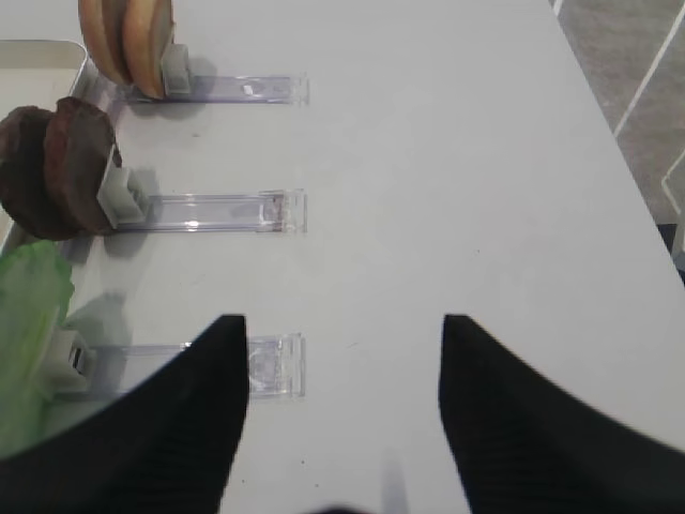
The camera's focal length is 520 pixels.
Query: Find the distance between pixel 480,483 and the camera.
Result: 3.7 inches.
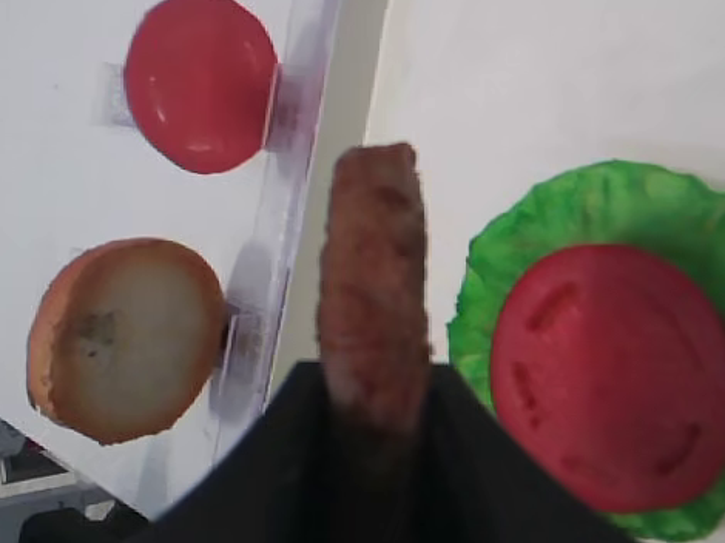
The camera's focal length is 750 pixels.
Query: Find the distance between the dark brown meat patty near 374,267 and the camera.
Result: 3.8 inches.
